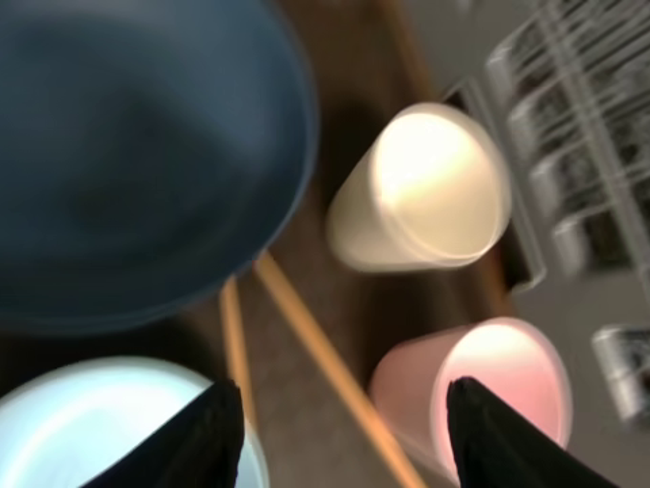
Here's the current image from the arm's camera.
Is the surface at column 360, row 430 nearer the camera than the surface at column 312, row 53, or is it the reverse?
the surface at column 360, row 430
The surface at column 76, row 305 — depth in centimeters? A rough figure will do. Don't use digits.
eighteen centimetres
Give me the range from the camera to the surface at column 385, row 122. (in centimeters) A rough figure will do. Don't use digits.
thirty-one centimetres
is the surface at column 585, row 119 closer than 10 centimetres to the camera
no
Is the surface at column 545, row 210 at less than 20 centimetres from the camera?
no
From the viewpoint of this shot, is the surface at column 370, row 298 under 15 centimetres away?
no
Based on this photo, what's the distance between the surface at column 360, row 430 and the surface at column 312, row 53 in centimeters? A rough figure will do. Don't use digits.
twenty-four centimetres
